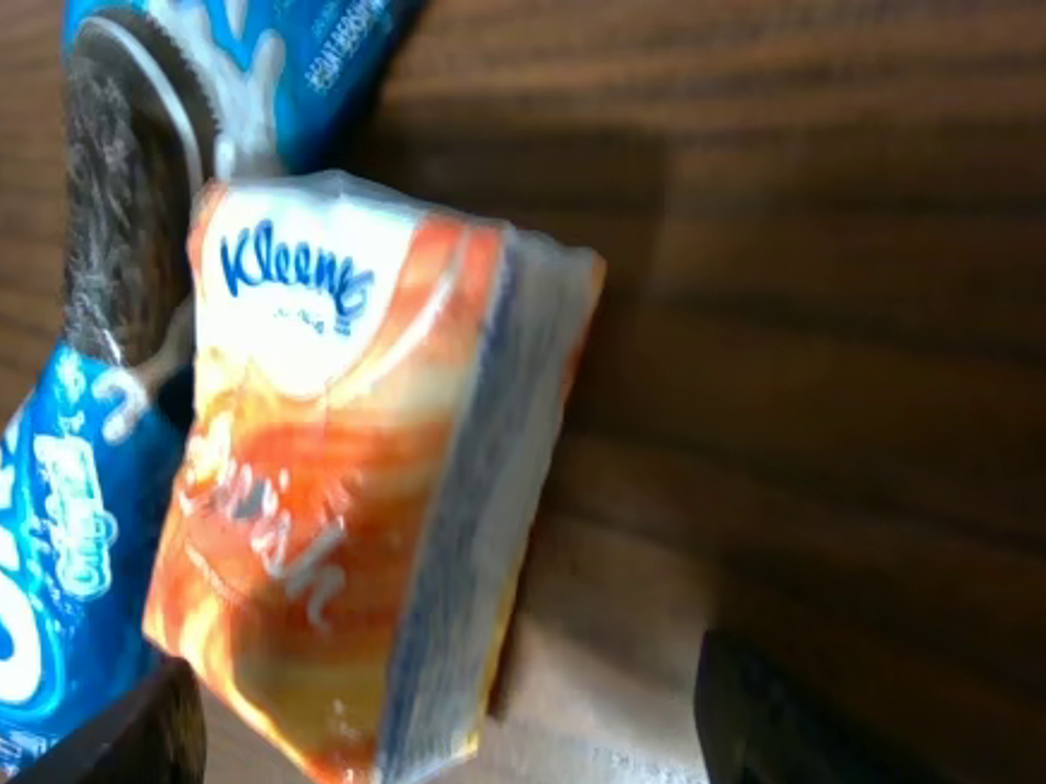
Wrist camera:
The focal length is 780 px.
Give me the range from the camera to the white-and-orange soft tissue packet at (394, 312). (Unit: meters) 0.085 m
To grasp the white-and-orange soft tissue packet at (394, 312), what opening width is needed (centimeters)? 4.7 cm
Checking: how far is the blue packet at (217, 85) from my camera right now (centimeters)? 10.2 cm
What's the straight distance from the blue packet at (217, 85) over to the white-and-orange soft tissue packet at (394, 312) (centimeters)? 4.4 cm
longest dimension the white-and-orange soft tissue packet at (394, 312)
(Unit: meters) 0.066 m
